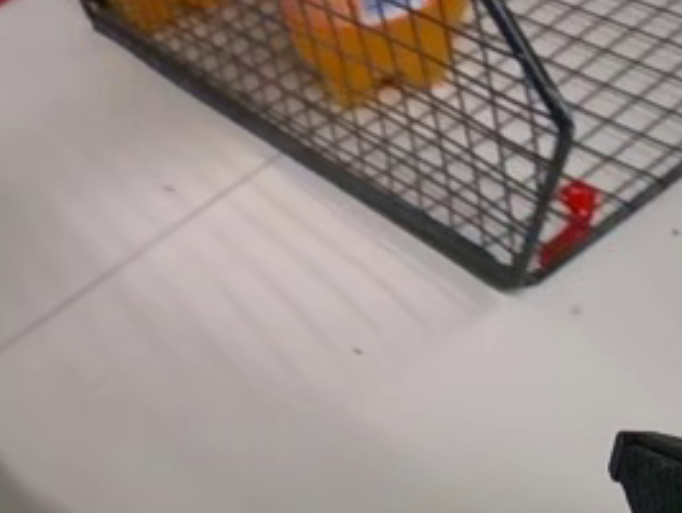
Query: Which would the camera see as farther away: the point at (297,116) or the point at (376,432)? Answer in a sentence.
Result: The point at (297,116) is further.
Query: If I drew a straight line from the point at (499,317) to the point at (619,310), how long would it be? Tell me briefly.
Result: roughly 2.9cm
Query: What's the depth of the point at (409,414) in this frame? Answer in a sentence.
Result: It's roughly 25.9cm from the lens.
